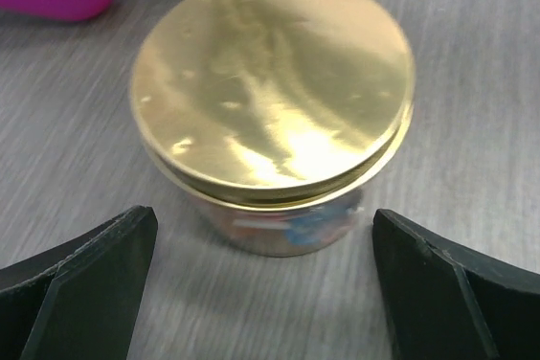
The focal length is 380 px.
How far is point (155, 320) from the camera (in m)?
0.146
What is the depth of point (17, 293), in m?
0.068
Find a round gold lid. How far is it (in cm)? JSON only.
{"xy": [271, 87], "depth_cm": 10.4}
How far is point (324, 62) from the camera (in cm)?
10.6
